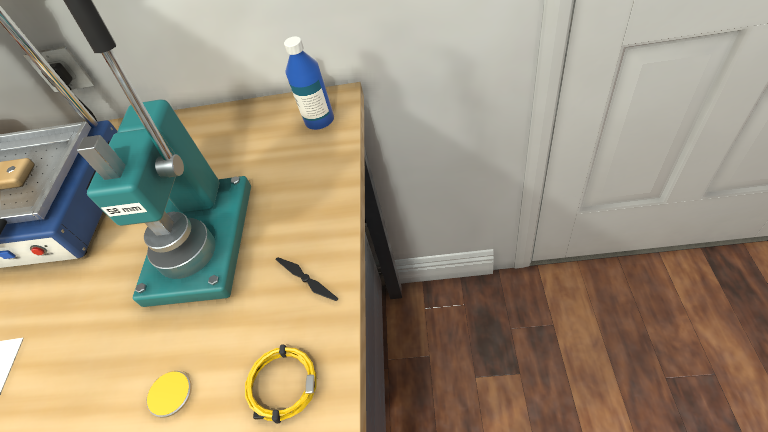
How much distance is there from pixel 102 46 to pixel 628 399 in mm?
1378

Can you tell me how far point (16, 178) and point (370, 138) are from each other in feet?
2.15

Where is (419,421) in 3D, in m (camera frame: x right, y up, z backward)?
(0.098, -0.565, -1.301)

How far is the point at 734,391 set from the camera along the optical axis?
1225 millimetres

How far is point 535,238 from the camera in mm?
1442

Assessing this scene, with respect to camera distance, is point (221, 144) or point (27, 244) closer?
point (27, 244)

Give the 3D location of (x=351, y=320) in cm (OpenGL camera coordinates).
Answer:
(-4.4, -14.0, -63.5)

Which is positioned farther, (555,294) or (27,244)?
(555,294)

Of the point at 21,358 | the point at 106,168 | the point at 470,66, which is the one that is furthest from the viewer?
the point at 470,66

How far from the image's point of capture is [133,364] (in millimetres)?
646

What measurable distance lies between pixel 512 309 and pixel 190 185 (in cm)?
106.8

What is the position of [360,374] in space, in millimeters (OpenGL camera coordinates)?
(-29, -197, -589)

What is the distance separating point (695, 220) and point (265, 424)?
4.450 feet

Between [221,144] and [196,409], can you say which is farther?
[221,144]

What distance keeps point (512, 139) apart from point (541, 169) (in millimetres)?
138

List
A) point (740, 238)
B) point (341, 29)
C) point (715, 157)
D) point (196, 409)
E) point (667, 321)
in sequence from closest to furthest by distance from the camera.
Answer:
1. point (196, 409)
2. point (341, 29)
3. point (715, 157)
4. point (667, 321)
5. point (740, 238)

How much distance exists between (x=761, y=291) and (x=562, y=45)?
103.8 cm

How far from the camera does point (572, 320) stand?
4.611 ft

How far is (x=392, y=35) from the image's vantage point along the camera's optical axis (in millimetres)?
878

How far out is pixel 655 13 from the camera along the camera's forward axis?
872mm

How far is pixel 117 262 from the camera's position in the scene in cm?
76.2

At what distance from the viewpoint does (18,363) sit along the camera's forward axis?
26.62 inches

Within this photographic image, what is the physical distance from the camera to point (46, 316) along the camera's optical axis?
719 millimetres
